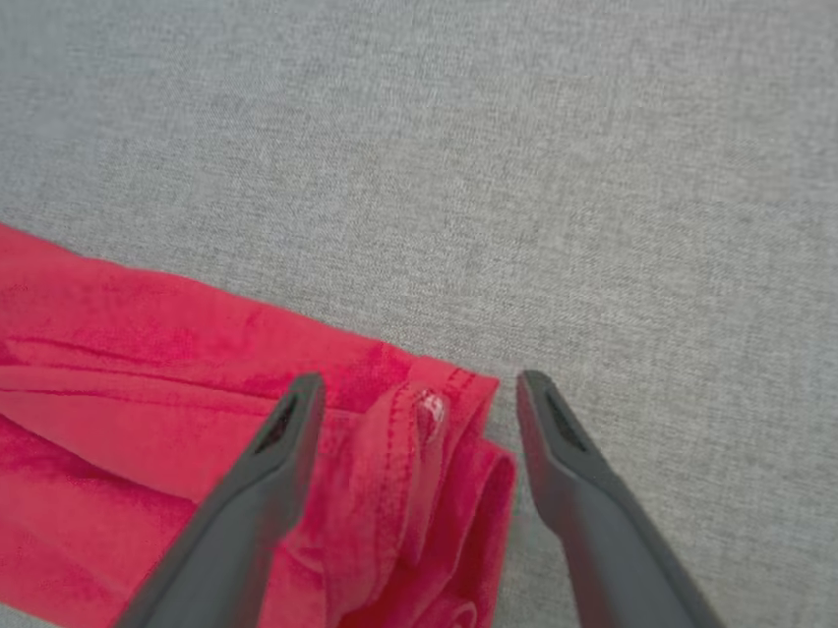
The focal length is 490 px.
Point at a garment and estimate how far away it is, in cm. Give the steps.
Location: (42, 385)
Edge pixels: (62, 625), (173, 276)
Apparent size = √((173 − 62)² + (625 − 276)²) = 366 px
Actual size ≈ 10.9 cm
Depth = focal length × actual size ÷ apparent size = 490 × 10.9 ÷ 366 = 14.6 cm
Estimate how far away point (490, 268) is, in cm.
14.6
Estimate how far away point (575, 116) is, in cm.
15.2
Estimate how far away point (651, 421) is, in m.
0.133
